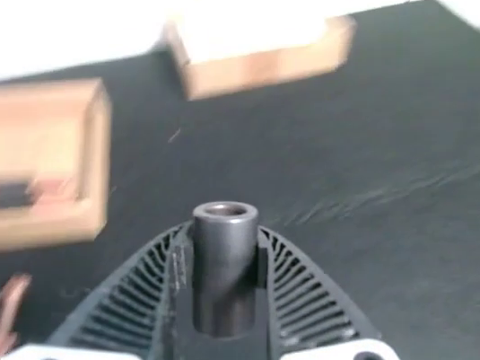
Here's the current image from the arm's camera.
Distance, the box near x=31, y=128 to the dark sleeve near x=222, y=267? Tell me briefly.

The estimated distance from the dark sleeve near x=222, y=267 to the box near x=31, y=128 is 37.4 centimeters.

